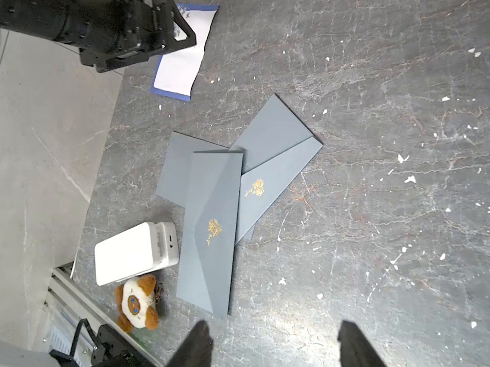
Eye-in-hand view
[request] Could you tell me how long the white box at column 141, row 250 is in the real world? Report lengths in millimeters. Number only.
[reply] 144
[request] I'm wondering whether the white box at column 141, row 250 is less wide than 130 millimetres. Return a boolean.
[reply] true
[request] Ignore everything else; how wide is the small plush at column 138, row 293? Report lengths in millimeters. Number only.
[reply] 63
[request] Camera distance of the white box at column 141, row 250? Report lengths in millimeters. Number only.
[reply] 435
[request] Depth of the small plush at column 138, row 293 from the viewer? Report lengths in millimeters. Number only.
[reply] 448
